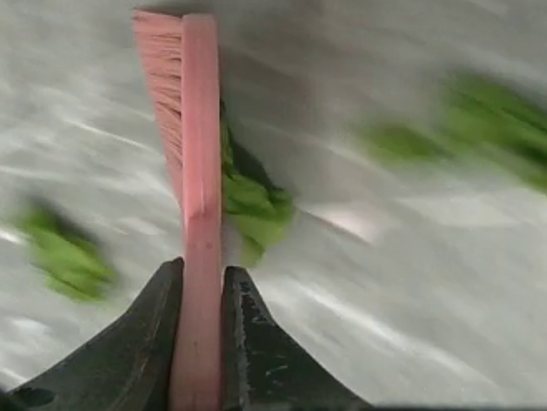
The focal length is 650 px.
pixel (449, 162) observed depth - 8.9 in
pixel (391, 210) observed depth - 9.6 in
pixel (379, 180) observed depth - 9.4 in
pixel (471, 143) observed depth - 8.7 in
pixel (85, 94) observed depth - 10.9 in
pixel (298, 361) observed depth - 3.5 in
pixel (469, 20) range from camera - 8.0 in
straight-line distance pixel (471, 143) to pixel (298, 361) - 5.9 in
